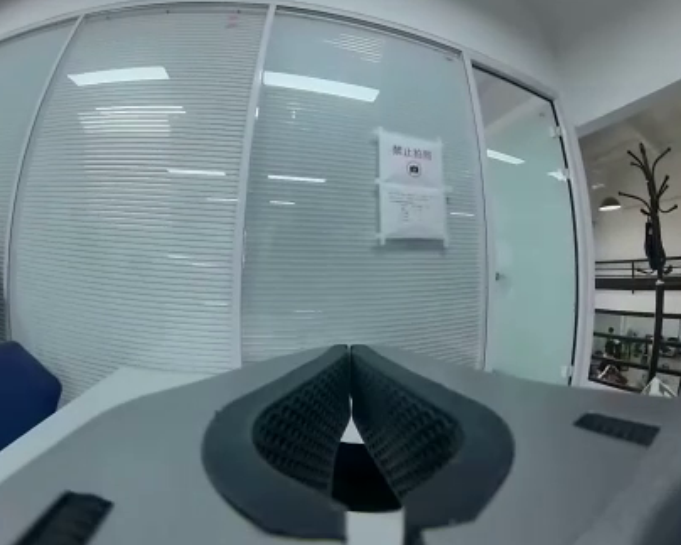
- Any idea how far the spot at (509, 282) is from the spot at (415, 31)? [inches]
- about 57.5 in
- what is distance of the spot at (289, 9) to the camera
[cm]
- about 79.3 cm
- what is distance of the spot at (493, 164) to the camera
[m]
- about 1.145 m
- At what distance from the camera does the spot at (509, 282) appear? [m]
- about 1.228 m
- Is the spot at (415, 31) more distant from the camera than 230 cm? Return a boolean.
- false
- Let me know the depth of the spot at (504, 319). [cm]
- about 124.1 cm
